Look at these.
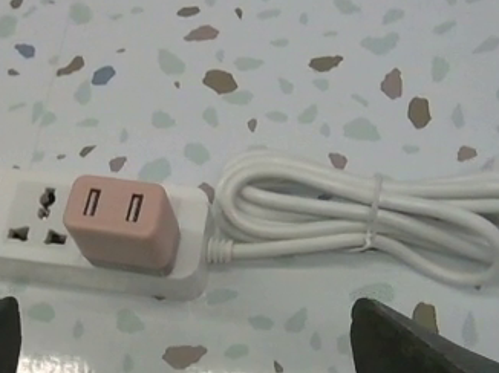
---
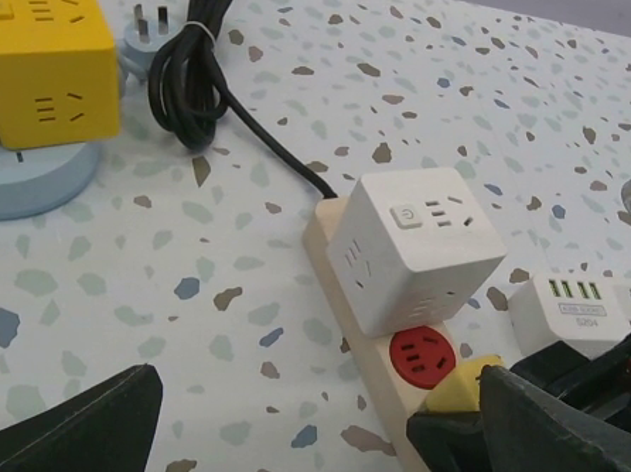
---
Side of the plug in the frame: left.
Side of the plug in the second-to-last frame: left.
